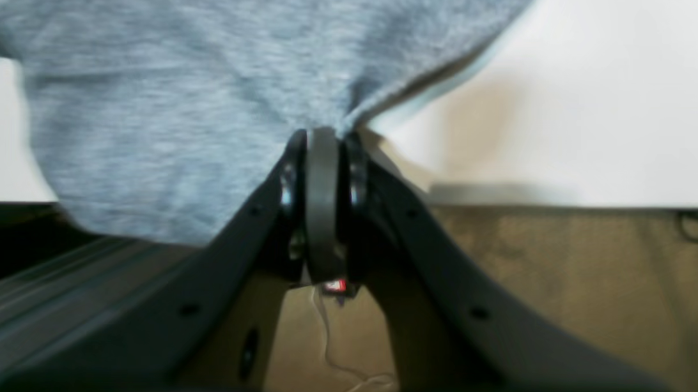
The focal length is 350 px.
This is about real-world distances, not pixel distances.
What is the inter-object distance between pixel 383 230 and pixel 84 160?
0.134 m

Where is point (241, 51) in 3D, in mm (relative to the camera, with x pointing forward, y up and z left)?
(115, 49, 36)

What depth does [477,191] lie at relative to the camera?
0.113 meters

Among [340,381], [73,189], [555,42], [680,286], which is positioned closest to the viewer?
[555,42]

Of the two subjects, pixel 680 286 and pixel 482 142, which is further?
pixel 680 286

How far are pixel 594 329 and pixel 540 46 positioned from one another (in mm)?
938

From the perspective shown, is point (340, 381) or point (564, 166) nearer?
point (564, 166)

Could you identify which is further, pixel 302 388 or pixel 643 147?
pixel 302 388

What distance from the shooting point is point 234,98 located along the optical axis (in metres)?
0.119

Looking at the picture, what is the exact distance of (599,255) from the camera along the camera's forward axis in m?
0.772

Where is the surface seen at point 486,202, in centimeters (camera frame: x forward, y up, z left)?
(11.4, -0.2, -4.4)

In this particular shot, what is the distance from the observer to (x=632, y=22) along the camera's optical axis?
3.49 inches

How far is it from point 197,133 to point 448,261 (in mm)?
100

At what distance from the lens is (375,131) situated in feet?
0.359

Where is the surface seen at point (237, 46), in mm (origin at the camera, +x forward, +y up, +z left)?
(115, 50, 38)

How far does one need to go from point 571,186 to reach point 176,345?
0.109 metres

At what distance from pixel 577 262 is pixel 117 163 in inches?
35.11

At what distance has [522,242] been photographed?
2.646ft

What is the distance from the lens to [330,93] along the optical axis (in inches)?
4.25

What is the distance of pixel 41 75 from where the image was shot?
132 mm

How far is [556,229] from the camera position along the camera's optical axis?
2.561 feet

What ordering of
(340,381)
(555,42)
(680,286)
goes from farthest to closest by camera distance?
(340,381) > (680,286) > (555,42)

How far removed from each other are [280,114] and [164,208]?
0.062 metres
